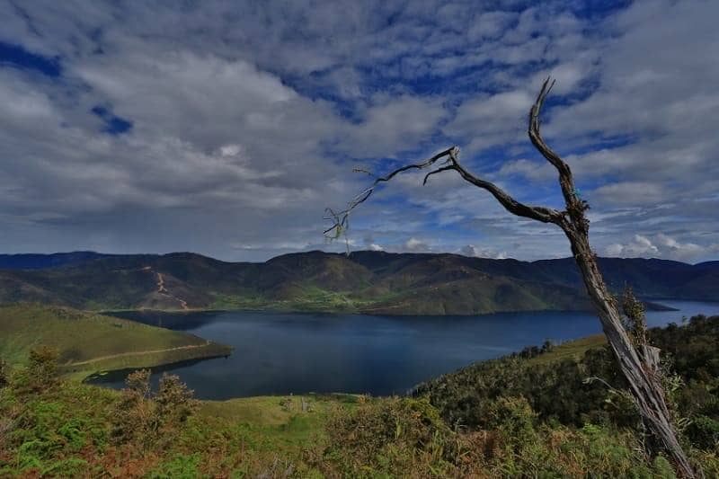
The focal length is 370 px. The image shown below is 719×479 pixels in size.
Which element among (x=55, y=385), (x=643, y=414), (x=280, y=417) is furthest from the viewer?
(x=280, y=417)

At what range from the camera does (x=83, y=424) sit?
1276 centimetres

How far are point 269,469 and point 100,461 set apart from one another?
5.96 metres

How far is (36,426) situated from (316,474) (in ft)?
32.7

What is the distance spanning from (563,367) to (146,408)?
207 feet

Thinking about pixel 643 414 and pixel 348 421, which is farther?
pixel 348 421

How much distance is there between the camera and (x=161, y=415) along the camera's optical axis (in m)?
14.6

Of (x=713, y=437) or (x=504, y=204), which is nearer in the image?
(x=504, y=204)

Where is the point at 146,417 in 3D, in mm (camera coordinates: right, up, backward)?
(-7815, -6543, -13781)

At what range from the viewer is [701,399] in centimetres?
2027

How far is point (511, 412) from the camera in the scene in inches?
463

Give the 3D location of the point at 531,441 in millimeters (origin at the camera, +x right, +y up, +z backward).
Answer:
(4147, -4872, -9031)

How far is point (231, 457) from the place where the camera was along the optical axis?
11375mm

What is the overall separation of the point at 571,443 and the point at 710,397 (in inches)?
798

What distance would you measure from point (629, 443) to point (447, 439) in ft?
16.3

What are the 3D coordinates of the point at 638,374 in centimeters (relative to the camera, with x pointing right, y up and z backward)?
(352, -170, -473)

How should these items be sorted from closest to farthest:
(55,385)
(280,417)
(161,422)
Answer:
(161,422) < (55,385) < (280,417)

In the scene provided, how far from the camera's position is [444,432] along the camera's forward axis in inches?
463

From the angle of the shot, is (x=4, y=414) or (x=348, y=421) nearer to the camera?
(x=4, y=414)

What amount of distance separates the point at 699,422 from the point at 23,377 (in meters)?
25.4

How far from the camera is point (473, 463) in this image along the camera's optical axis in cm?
798

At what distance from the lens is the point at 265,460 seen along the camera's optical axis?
1007 cm

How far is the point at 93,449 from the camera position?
11.7 meters
